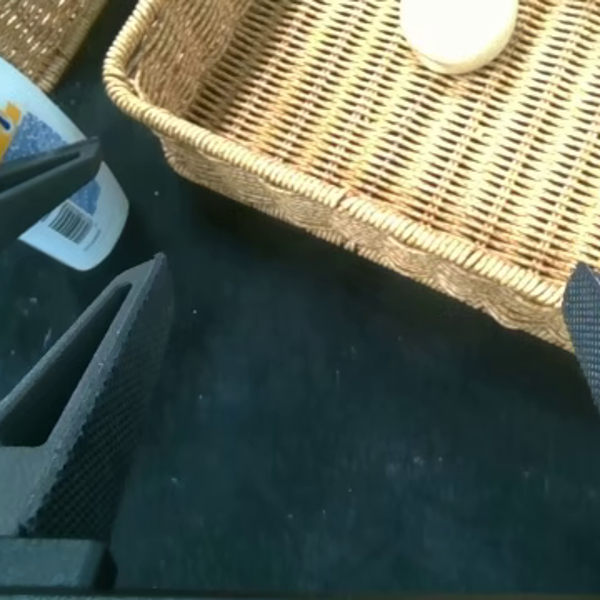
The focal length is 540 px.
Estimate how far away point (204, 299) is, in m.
0.288
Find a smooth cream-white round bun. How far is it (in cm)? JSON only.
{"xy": [455, 30], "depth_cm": 26.4}
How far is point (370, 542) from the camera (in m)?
0.247
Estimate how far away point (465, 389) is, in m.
0.256
